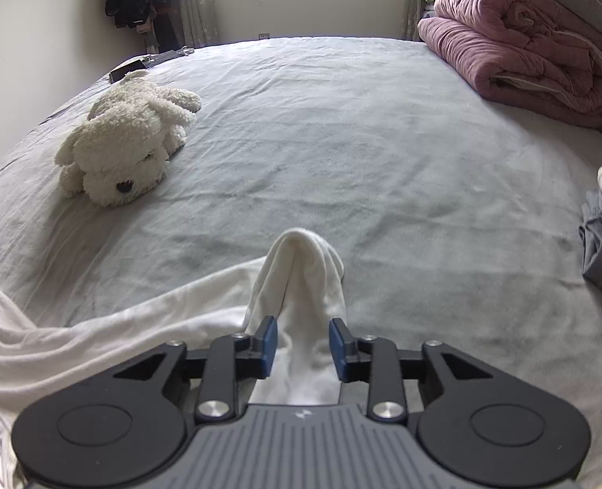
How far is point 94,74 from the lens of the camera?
4.835 feet

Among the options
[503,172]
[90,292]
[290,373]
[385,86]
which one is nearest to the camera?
[290,373]

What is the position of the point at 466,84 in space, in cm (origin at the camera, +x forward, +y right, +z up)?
(54.8, 38.9, 38.1)

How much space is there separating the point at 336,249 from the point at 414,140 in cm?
22.1

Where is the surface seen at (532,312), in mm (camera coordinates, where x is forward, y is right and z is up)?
(183, 189, -54)

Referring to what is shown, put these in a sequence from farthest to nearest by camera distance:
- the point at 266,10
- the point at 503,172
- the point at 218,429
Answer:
the point at 266,10
the point at 503,172
the point at 218,429

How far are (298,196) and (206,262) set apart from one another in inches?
4.39

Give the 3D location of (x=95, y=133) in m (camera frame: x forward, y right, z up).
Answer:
(0.261, -0.233, 0.128)

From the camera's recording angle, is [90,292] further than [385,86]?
No

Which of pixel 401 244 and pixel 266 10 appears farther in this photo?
pixel 266 10

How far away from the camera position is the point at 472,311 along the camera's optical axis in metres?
0.19

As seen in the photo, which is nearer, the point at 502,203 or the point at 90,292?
the point at 90,292

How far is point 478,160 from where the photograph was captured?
324 millimetres

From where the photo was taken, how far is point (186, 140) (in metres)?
0.41

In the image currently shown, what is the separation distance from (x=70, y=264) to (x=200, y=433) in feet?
1.02

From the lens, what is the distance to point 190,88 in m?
0.61

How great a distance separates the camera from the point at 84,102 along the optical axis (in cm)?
82.1

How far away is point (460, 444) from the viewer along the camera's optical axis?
0.137 ft

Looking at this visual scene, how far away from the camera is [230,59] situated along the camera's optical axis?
0.81 meters

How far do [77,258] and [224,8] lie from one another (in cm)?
236.2

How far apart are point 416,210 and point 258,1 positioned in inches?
90.05

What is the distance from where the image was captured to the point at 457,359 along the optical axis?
76 mm

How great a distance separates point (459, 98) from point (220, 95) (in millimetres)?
480
